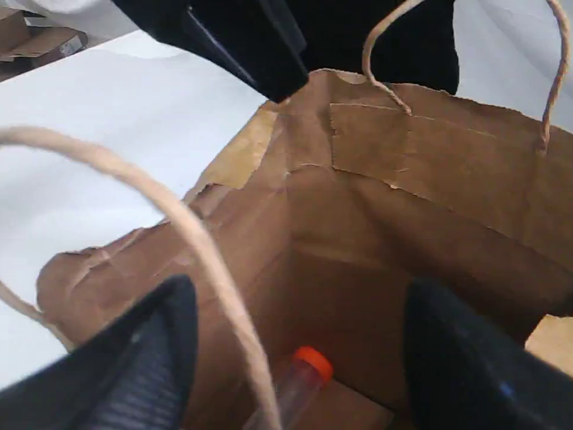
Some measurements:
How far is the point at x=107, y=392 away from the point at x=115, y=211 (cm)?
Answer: 60.6 centimeters
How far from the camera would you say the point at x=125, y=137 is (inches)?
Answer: 30.4 inches
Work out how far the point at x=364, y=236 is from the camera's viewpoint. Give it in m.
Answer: 0.361 meters
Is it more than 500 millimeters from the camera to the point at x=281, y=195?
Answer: no
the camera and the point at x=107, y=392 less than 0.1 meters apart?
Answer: yes
